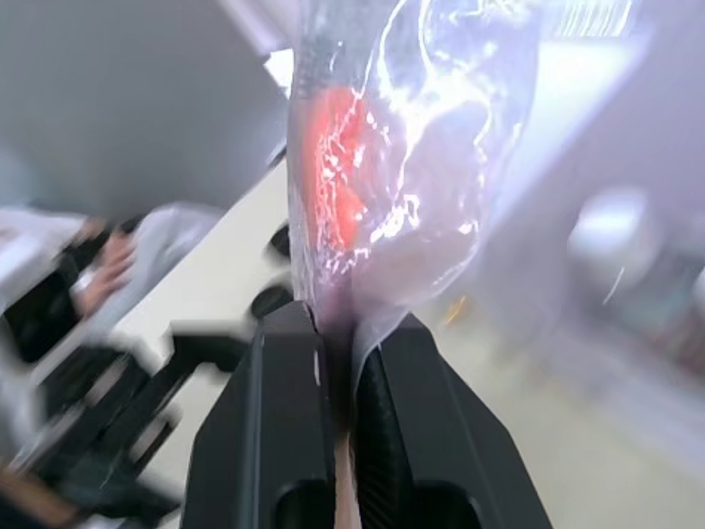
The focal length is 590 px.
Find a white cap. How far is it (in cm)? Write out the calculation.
Position in the image: (618, 237)
Opposite edges: (583, 264), (648, 212)
Size in pixels = √((648 − 583)² + (264 − 212)²) = 83 px
Real size ≈ 3.1 cm
Depth = focal length × real size ÷ size in pixels = 590 × 3.1 ÷ 83 = 22.0 cm
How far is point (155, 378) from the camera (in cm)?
28.4
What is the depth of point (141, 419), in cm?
27.1
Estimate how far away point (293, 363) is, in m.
0.07
